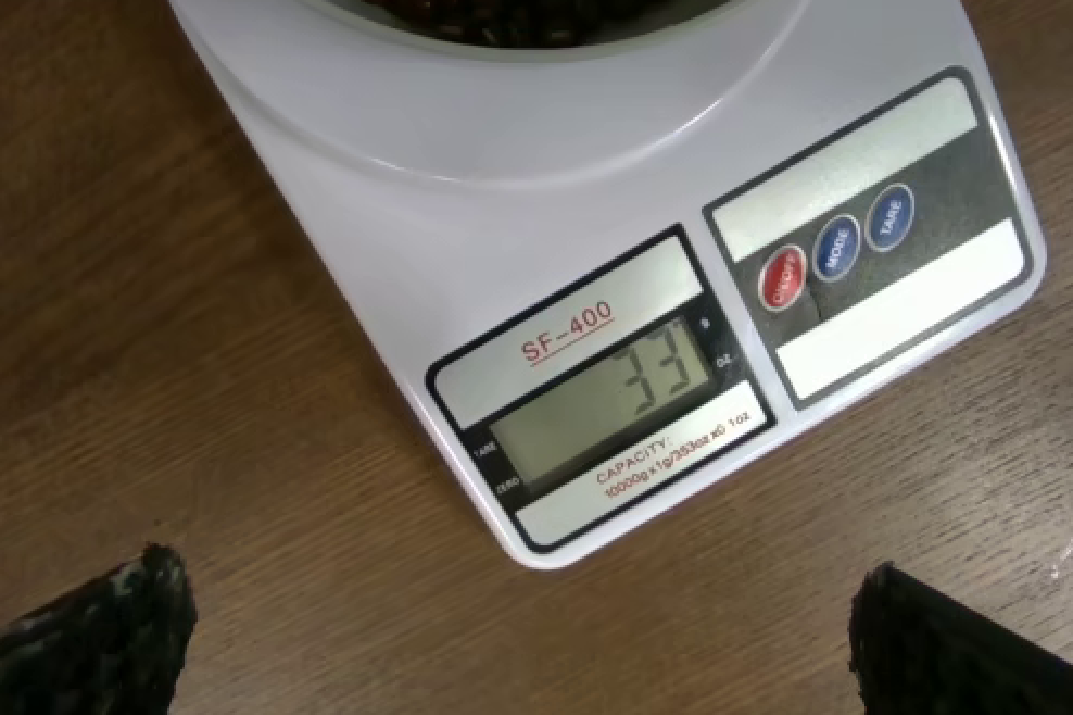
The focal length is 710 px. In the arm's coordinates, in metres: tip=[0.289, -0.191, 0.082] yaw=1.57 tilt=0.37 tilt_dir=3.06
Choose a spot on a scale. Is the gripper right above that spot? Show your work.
Scale: at (667, 229)
Going straight down, the gripper lands at: (521, 467)
Offset right in the picture ≈ 0.033 m
Offset up in the picture ≈ 0.056 m
Picture right, in the arm's axes = (cos(yaw), sin(yaw)) = (cos(1.57), sin(1.57)) = (0.001, 1.000)
Picture up, in the arm's axes = (-sin(yaw), cos(yaw)) = (-1.000, 0.001)
Move = offset right · picture right + offset up · picture up = 0.033 · (0.001, 1.000) + 0.056 · (-1.000, 0.001) = (-0.056, 0.033) m
Goal = tip + move = (0.289, -0.191) + (-0.056, 0.033) = (0.233, -0.158) m
Length of the move = √((-0.056)² + 0.033²) = 0.065 m
Lined up (within 0.02 m)? 0.065 ≥ 0.02, so no
